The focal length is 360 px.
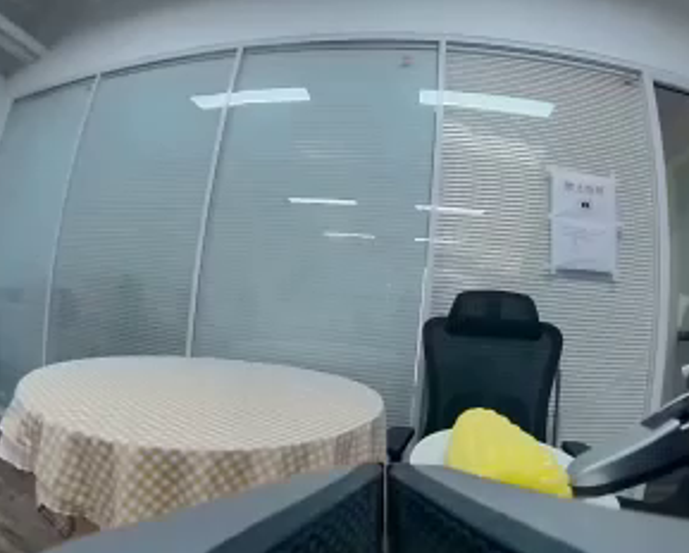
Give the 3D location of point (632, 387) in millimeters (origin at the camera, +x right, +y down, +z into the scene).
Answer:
(1207, 461, 1204)

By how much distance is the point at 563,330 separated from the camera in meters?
1.286

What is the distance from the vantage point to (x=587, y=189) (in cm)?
130.6

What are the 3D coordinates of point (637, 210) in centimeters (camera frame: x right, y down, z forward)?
(125.4, -29.9, 126.2)

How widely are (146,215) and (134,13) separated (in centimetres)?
139.1

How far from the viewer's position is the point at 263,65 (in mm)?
1633

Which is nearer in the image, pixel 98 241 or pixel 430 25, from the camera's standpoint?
pixel 430 25

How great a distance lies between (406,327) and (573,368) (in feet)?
2.333

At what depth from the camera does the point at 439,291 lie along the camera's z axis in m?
1.390

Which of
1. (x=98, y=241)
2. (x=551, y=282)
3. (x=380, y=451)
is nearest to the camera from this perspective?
(x=380, y=451)

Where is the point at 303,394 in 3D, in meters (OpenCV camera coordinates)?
(-0.104, 0.295, 0.872)

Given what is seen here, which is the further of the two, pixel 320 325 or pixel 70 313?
pixel 70 313

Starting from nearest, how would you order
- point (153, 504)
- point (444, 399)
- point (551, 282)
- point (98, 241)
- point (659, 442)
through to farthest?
point (659, 442) < point (153, 504) < point (444, 399) < point (551, 282) < point (98, 241)

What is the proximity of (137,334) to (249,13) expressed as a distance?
1746 mm

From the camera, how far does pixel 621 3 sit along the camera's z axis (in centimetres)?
133.2

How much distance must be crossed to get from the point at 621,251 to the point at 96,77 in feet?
9.673

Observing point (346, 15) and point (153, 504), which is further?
point (346, 15)

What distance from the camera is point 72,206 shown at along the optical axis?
177.6 centimetres

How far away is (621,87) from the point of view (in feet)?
4.311

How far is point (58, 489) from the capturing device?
1.475ft

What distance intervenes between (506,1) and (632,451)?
2.051 metres

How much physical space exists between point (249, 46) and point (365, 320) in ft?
4.877

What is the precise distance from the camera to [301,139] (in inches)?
61.29
